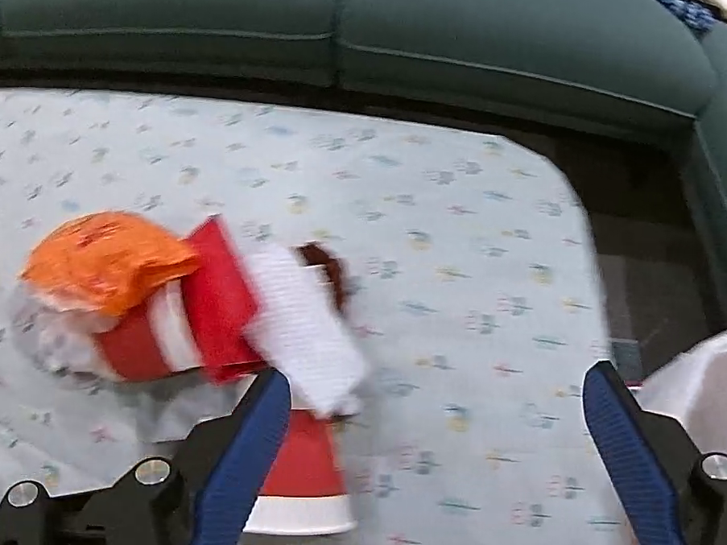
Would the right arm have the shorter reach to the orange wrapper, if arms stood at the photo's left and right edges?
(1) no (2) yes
(1)
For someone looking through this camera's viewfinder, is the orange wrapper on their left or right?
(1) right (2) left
(2)
